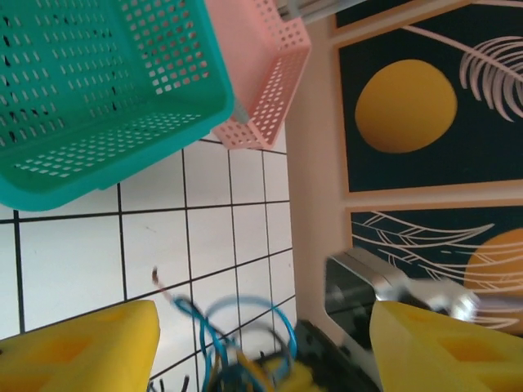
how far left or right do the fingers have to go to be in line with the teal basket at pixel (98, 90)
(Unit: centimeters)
left by 17.8 centimeters
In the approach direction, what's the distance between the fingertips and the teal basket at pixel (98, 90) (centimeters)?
29.3 centimeters
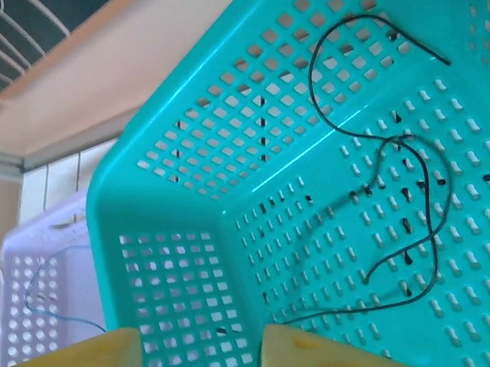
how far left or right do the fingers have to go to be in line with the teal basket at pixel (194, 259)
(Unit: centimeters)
left by 0.2 centimeters
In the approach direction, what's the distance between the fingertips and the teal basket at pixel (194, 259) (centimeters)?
16.9 centimeters
